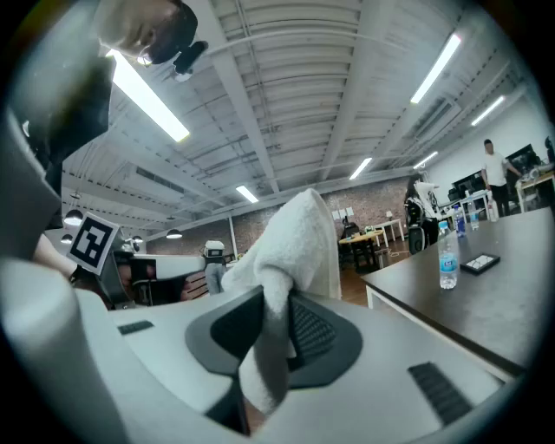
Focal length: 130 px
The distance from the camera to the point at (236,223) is 473 centimetres.
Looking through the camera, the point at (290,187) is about 479 centimetres away.
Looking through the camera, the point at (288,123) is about 203 centimetres away.
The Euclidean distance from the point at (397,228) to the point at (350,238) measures 335 centimetres.
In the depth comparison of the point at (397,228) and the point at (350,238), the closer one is the point at (350,238).
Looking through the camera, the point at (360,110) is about 181 centimetres away.
